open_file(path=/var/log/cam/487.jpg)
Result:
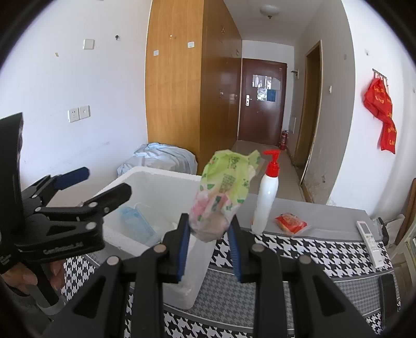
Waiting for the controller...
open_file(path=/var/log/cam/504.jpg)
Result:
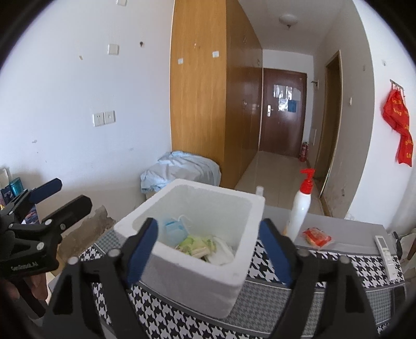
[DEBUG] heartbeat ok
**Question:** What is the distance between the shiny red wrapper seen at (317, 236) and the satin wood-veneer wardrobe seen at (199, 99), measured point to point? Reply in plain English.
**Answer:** About 133.6 centimeters.

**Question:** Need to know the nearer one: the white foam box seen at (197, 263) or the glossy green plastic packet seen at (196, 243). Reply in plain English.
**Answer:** It looks like the white foam box is nearer.

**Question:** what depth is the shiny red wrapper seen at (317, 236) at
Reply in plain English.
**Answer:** 32.5 centimeters from the camera.

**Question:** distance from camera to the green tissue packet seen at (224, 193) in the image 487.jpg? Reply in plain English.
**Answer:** It's about 11.1 centimeters away.

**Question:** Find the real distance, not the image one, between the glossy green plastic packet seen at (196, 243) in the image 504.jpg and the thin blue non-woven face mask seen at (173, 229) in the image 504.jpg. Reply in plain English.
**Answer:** Straight line: 4.9 centimeters.

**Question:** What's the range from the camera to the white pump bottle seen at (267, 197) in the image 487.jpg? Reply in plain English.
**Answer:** Its depth is about 30.1 centimeters.

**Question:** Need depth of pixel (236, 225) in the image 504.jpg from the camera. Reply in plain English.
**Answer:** It's 28.1 centimeters away.

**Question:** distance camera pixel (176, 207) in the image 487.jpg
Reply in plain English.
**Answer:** 28.6 centimeters or so.

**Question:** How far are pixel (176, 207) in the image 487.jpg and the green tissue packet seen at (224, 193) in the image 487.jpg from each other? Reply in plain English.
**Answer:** Around 19.4 centimeters, point to point.

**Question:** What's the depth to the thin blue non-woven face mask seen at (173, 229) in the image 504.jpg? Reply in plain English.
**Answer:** Depth: 27.3 centimeters.

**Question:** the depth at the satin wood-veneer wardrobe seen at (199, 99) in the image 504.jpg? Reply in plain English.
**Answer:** Around 129.4 centimeters.

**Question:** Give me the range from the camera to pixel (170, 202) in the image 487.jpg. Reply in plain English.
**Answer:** Approximately 28.6 centimeters.

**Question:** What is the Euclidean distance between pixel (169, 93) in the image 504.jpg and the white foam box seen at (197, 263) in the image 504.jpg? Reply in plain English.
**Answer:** 157.1 centimeters or so.

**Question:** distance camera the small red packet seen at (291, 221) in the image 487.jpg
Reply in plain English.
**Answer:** It's 35.1 centimeters away.

